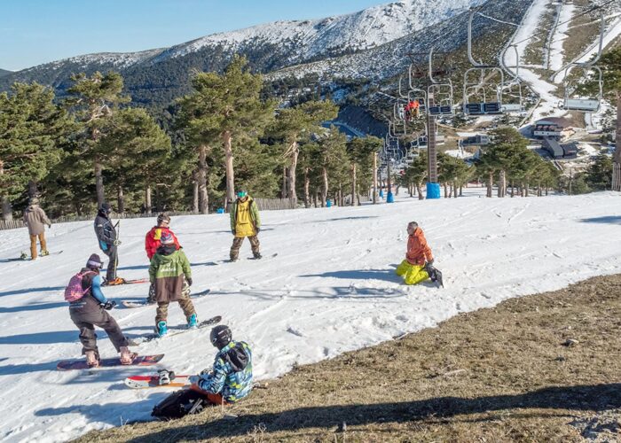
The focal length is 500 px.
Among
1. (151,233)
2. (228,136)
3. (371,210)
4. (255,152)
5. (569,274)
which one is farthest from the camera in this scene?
(255,152)

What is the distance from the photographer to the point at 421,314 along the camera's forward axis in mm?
9219

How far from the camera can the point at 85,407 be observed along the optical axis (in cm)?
613

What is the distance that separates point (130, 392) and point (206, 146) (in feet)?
106

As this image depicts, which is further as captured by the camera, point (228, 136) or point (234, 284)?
point (228, 136)

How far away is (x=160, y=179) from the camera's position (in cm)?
4553

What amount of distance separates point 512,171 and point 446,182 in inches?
656

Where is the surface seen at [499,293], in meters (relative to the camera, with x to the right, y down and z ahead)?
(3.92, 1.50, 10.34)

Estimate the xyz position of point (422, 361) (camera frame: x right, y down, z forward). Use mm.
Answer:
(1588, 1990, 7035)

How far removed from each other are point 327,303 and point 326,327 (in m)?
1.31

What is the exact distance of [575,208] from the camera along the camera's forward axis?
61.2 feet

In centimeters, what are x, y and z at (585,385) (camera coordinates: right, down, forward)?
(307, 184, 555)

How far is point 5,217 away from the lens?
35031 millimetres

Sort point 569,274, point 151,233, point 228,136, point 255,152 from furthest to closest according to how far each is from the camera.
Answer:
point 255,152 → point 228,136 → point 569,274 → point 151,233

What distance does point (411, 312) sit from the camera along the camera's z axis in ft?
30.5

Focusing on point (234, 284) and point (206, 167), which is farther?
point (206, 167)

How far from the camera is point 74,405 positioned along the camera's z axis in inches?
244

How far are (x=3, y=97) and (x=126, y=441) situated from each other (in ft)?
121

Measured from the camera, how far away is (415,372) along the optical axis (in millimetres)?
6621

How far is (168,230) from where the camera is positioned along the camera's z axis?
342 inches

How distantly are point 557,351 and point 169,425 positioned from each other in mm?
5285

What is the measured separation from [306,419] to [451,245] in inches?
400

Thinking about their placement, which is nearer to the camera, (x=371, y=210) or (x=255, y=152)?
(x=371, y=210)
